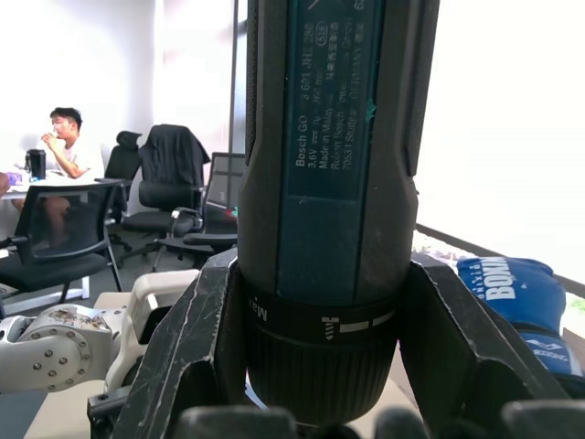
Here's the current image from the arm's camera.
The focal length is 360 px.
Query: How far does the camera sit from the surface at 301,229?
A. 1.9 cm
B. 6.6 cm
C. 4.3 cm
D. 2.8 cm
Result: B
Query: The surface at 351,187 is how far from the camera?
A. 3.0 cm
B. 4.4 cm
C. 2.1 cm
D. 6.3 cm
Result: D
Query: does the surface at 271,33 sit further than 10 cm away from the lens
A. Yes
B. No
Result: B
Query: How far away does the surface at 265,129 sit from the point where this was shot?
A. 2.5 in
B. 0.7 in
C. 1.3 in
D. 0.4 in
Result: A
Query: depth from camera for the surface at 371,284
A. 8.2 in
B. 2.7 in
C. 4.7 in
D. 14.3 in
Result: B
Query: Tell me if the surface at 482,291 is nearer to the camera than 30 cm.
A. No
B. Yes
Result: A
